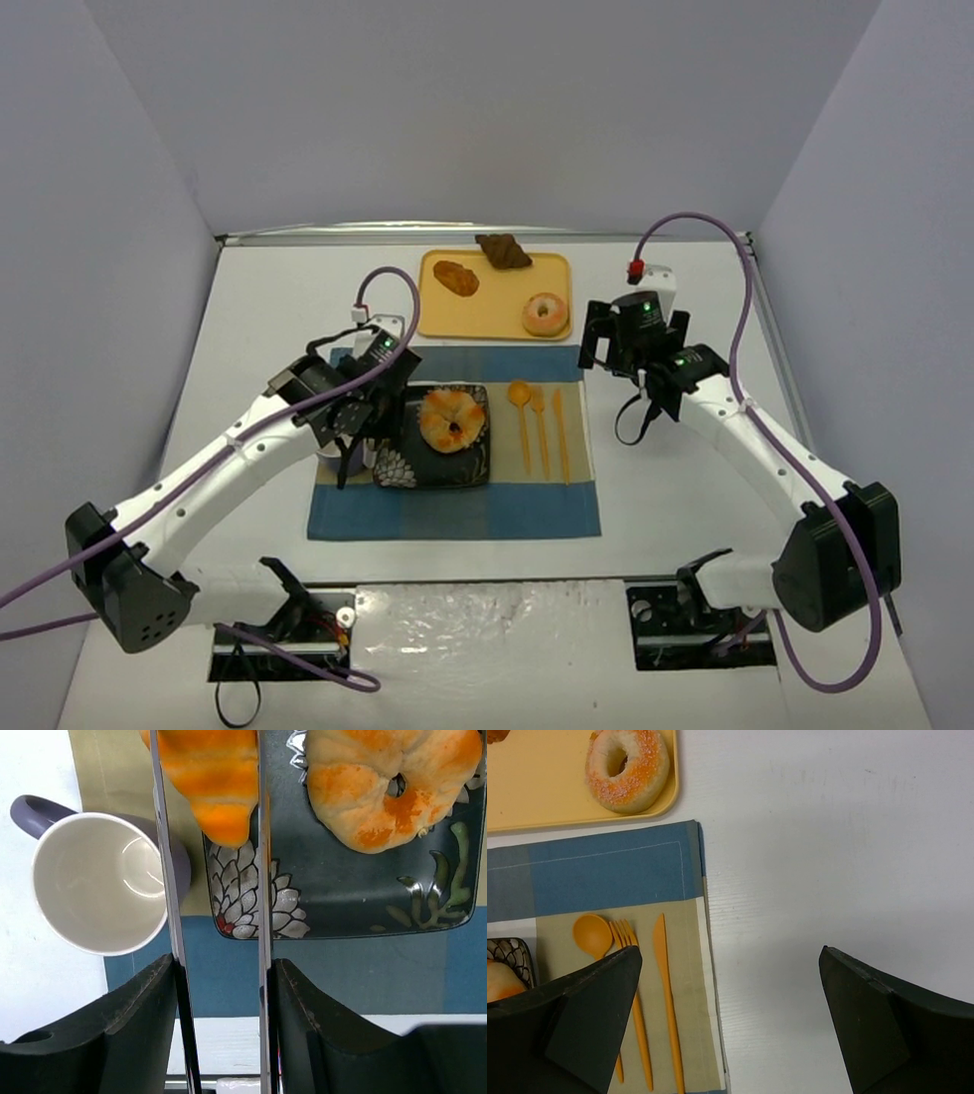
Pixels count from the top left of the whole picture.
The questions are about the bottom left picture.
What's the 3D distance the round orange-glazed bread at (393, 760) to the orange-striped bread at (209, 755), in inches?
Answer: About 4.5 in.
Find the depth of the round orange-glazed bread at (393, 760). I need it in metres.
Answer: Its depth is about 0.234 m.
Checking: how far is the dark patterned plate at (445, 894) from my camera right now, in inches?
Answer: I'd say 11.2 in.
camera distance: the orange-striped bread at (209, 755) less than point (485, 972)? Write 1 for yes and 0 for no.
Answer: 1
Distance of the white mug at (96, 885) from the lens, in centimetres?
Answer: The depth is 27.0 cm.
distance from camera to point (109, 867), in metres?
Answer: Around 0.289 m.
